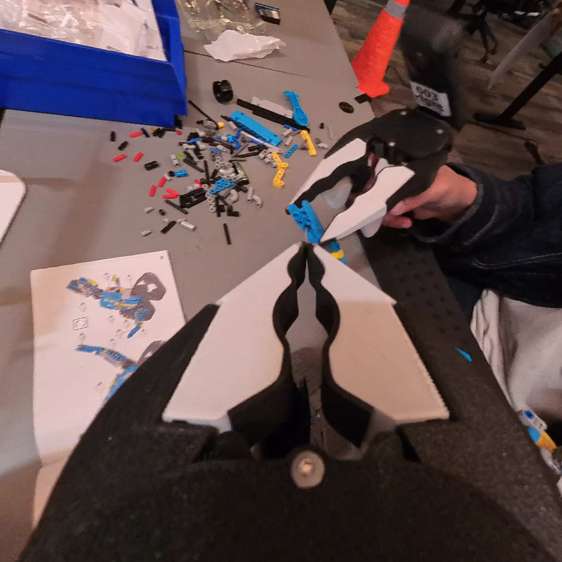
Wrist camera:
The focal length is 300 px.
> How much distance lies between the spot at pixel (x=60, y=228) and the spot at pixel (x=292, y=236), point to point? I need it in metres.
0.267 m.
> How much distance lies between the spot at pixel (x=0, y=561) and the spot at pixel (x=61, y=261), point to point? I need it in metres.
0.246 m.
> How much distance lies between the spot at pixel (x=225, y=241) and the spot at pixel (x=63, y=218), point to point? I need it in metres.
0.175 m.
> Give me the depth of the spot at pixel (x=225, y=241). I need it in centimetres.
39.9 cm.
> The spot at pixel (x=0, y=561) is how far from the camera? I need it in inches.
9.6 in.
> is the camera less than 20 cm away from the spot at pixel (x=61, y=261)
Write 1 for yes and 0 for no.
0
